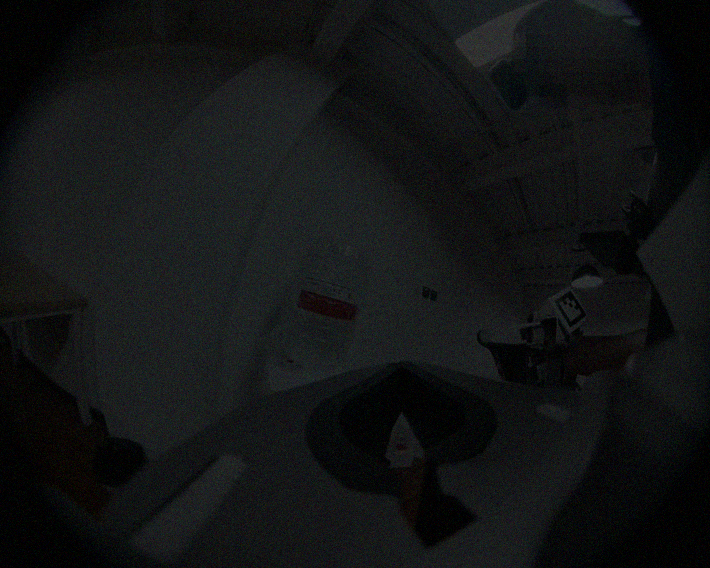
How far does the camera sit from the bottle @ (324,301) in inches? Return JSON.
{"result_in": 19.9}
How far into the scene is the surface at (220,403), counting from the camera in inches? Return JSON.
{"result_in": 23.7}
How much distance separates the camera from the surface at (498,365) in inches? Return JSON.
{"result_in": 9.3}
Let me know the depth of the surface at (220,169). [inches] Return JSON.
{"result_in": 17.9}
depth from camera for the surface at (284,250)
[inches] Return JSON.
{"result_in": 32.3}
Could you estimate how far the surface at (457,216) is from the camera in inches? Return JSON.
{"result_in": 68.2}
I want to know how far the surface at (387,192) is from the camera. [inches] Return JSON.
{"result_in": 46.9}
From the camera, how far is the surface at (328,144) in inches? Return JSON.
{"result_in": 37.3}
